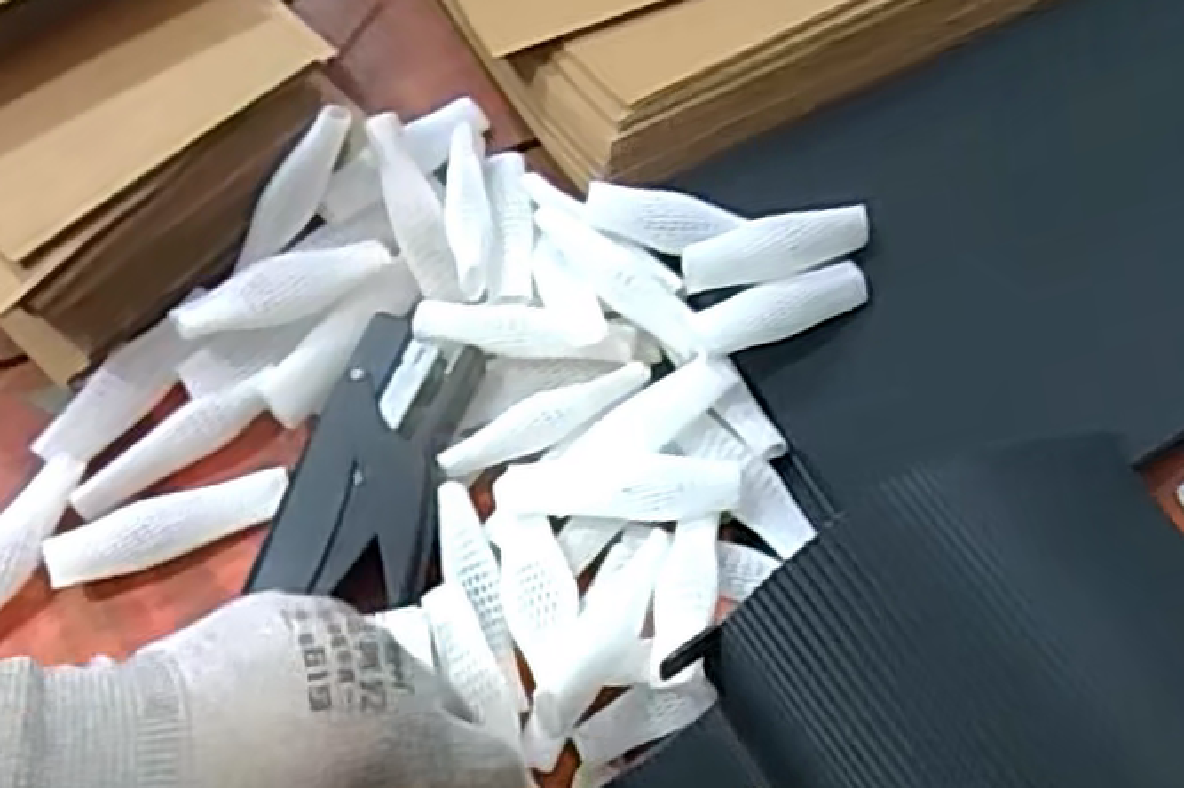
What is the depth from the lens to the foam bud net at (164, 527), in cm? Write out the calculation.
Opposite edges: (46, 570), (287, 483)
Real span parallel to the image plane ≈ 9.8 cm
Span in the image = √((287 - 46)² + (570 - 483)²) = 256 px
Focal length ≈ 1230 px
Distance from the camera = focal length · real span / span in the image = 1230 · 9.8 / 256 = 47.1 cm
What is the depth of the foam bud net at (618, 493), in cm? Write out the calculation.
Opposite edges: (494, 488), (742, 488)
Real span parallel to the image plane ≈ 9.5 cm
Span in the image = 742 - 494 = 248 px
Distance from the camera = focal length · real span / span in the image = 1230 · 9.5 / 248 = 47.1 cm
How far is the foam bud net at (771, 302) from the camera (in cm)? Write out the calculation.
Opposite edges: (699, 334), (867, 282)
Real span parallel to the image plane ≈ 7.2 cm
Span in the image = √((867 - 699)² + (334 - 282)²) = 176 px
Distance from the camera = focal length · real span / span in the image = 1230 · 7.2 / 176 = 50.3 cm
